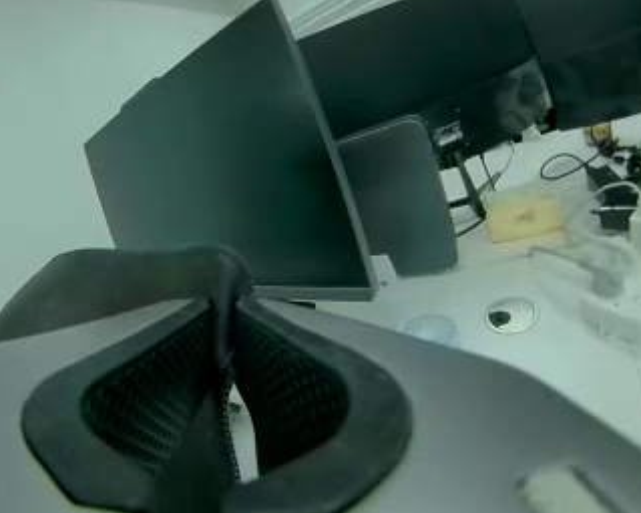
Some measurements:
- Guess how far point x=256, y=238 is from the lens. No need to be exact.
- ~0.36 metres.
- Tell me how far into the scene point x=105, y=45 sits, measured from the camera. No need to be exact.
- ~1.34 metres.
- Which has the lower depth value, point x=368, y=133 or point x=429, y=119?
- Point x=368, y=133.
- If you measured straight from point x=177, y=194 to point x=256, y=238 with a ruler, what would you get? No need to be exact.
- ~0.14 metres.
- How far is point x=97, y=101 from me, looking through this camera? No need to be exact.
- ~1.32 metres.
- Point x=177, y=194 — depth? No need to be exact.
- ~0.39 metres.
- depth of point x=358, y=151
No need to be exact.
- ~0.45 metres.
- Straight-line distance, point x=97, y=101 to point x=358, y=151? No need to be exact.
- ~1.80 metres.
